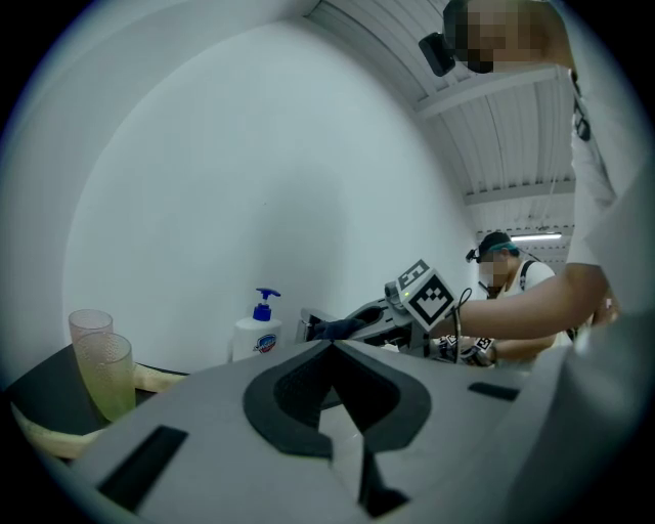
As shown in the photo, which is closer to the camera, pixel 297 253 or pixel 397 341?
pixel 397 341

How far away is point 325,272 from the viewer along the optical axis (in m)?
0.398

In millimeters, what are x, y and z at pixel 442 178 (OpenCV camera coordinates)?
(1042, -762, 1119)

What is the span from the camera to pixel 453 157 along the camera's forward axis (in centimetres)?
138.0

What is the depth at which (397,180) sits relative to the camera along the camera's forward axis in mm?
627

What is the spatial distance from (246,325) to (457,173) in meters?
2.686

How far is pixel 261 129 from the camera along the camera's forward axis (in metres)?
0.295

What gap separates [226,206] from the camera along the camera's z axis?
0.267 m

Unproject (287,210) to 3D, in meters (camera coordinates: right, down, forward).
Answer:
(-0.095, -0.120, 0.341)

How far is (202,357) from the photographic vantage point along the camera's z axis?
228mm

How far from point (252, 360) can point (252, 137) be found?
43.3 centimetres

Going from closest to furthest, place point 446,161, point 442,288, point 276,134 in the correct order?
point 442,288 < point 276,134 < point 446,161

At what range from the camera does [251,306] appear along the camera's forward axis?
294mm

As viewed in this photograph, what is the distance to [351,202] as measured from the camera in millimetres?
456

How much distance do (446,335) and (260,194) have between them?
45.3 centimetres

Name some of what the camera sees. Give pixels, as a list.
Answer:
- ceiling strip light (537,236)

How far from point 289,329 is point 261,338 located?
4.77 inches

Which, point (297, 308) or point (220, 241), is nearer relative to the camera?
point (220, 241)
